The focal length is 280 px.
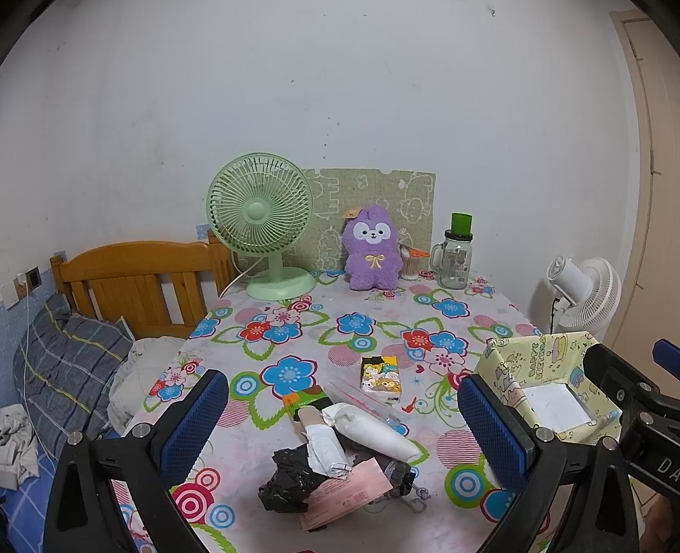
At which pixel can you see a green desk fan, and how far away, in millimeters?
(262, 226), 511 millimeters

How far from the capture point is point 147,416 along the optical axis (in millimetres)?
275

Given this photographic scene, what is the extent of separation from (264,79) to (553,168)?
3.021 ft

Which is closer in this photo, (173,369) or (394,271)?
(173,369)

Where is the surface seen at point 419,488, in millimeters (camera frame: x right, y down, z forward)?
(79, 211, 207)

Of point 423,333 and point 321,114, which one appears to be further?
point 321,114

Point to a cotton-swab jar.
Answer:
[411, 263]

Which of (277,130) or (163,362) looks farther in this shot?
(277,130)

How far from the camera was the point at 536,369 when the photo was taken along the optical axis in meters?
0.290

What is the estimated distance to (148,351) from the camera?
0.550 metres

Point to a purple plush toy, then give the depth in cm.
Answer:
[371, 256], 64.0 cm

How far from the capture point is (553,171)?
663 mm

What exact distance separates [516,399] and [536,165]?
2.639ft

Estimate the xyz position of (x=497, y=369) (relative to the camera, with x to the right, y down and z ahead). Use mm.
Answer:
(169, 98, 250)

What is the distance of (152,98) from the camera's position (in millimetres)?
569

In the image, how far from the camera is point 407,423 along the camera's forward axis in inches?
11.55

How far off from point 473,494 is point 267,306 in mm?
517

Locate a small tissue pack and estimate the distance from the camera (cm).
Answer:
(380, 374), 34.6 cm

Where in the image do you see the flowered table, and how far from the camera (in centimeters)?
[374,312], 55.6 centimeters

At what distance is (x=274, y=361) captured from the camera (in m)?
0.411

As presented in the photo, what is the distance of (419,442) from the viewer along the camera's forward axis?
0.265 m

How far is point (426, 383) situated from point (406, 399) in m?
0.045
